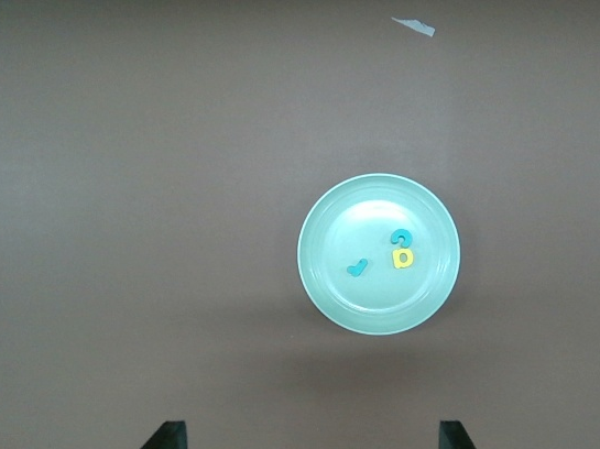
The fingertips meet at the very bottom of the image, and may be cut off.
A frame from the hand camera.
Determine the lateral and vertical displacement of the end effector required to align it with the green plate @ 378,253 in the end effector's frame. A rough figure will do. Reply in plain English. Pointing the fingers straight at the green plate @ 378,253 calls for a shift of 0.06 m right and 0.05 m up.
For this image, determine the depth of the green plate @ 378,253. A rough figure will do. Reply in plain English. Looking through the camera, the green plate @ 378,253 is about 0.54 m away.
